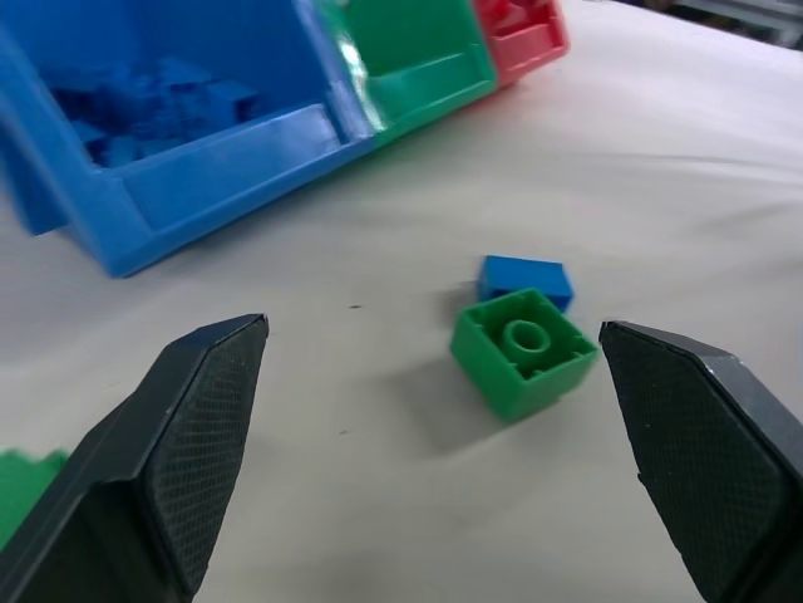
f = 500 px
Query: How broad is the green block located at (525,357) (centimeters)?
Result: 3.4 centimeters
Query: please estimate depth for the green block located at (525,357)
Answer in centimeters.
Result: 14.4 centimeters
